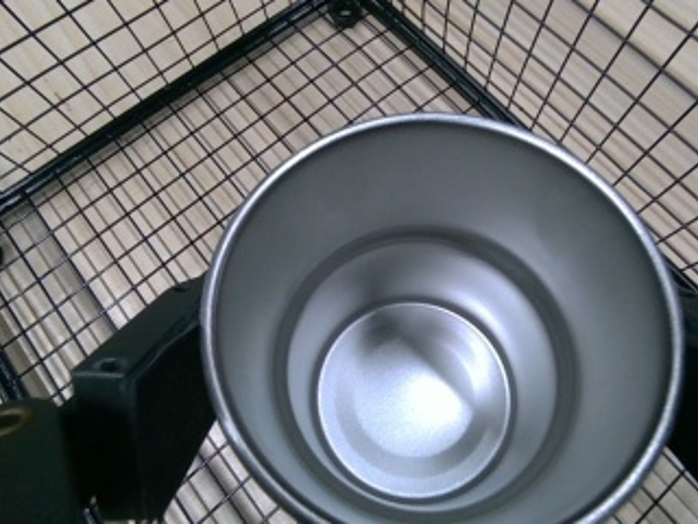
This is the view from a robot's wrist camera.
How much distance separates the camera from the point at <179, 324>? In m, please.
0.073 metres
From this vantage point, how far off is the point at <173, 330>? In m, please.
0.072 metres
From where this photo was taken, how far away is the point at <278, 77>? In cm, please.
20.3 centimetres
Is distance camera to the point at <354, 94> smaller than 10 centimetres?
no
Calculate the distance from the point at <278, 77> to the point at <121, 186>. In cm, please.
7.8 centimetres
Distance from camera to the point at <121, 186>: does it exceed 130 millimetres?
yes
